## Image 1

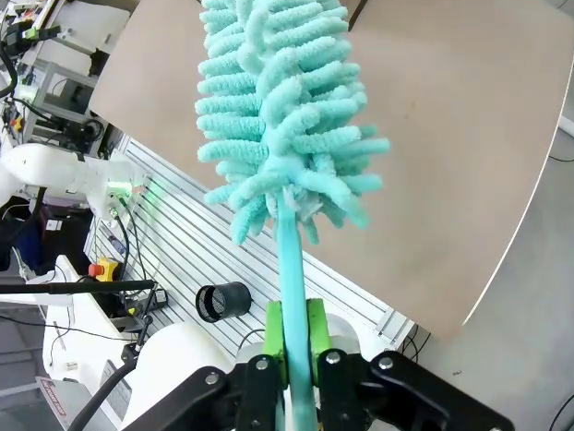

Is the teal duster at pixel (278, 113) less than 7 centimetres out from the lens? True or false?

false

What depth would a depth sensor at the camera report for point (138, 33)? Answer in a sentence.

It's about 89.5 centimetres away.

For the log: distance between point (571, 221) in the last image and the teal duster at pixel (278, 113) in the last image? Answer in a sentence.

My estimate is 151.5 centimetres.

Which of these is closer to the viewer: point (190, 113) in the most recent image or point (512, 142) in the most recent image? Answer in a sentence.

It's point (512, 142) in the most recent image.

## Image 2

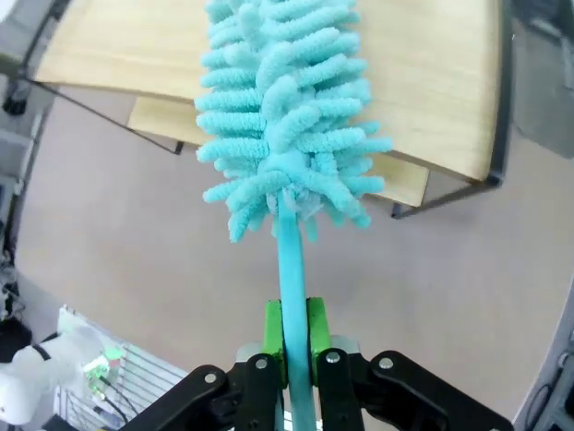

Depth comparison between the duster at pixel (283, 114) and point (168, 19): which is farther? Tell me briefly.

Point (168, 19).

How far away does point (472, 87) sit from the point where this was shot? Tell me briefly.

Somewhere near 16.4 centimetres.

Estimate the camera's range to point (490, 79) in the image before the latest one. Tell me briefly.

42.4 centimetres, roughly.

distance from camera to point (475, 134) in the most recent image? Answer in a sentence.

Its depth is about 16.4 centimetres.

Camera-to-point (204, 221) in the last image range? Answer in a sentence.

That's 60.7 centimetres.

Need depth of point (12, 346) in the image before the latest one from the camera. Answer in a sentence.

I'd say 236.6 centimetres.

